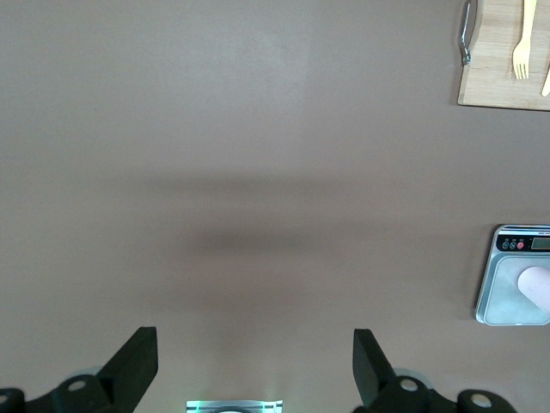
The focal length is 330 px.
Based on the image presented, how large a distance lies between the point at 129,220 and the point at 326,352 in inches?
17.46

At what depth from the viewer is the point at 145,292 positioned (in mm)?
588

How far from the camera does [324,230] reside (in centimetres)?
58.3

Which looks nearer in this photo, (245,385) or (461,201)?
(461,201)

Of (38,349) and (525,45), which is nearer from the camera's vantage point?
(525,45)

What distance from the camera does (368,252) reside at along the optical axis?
1.978 feet

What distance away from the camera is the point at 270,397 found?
0.675 meters

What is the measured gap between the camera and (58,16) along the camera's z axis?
0.462 m

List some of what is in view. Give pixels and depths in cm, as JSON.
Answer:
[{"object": "wooden cutting board", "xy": [498, 77], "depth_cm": 53.4}]

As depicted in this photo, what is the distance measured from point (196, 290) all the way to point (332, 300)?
25.0cm

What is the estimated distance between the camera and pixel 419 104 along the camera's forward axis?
0.538m

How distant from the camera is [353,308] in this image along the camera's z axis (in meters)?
0.633

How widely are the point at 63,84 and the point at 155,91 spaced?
0.438ft

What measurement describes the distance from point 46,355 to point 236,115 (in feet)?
1.823

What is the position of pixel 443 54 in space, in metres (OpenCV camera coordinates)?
(0.260, -0.245, 0.520)

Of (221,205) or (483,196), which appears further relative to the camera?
(483,196)

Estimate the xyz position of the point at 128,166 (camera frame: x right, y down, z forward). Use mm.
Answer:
(-237, -69, 526)

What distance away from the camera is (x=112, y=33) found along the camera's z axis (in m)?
0.474
